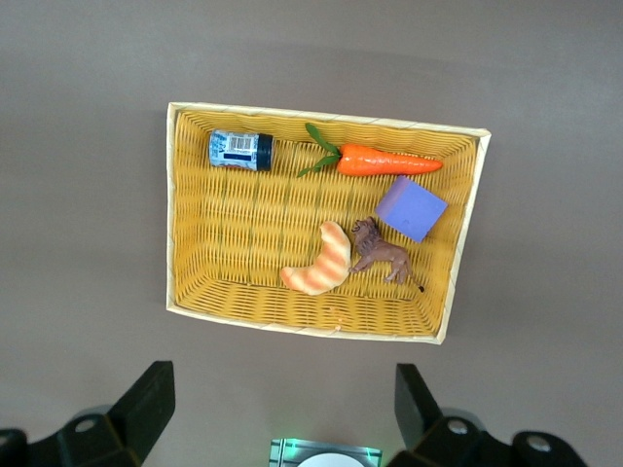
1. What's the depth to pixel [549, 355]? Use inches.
About 23.3 inches.
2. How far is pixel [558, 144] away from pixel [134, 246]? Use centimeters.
About 61.8 centimeters.
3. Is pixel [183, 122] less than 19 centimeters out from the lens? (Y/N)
N.
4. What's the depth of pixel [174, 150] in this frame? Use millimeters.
About 460 millimeters.
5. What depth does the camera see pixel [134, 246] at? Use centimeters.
About 55.9 centimeters.
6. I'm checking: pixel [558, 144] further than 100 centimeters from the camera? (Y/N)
N.
